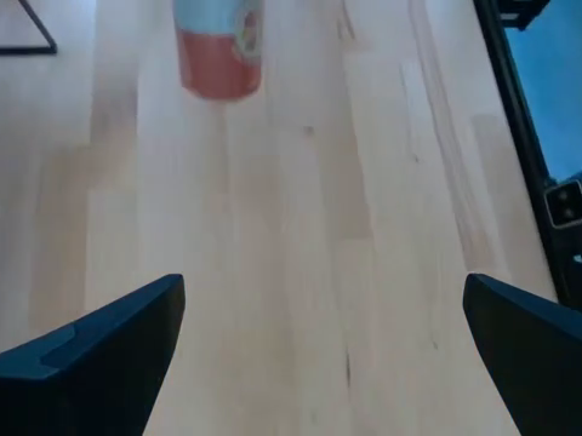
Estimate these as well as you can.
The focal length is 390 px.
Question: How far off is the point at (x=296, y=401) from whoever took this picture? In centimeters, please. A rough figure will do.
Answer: Around 35 centimeters

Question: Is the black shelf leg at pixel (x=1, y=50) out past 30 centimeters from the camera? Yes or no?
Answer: Yes

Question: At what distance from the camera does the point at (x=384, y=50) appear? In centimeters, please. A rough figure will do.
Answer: Around 47 centimeters

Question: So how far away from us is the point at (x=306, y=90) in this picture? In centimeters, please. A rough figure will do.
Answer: Around 45 centimeters

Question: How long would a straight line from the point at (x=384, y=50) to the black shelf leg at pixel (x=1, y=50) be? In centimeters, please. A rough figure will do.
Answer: Around 43 centimeters

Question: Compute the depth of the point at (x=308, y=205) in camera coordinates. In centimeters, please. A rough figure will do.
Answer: Around 41 centimeters

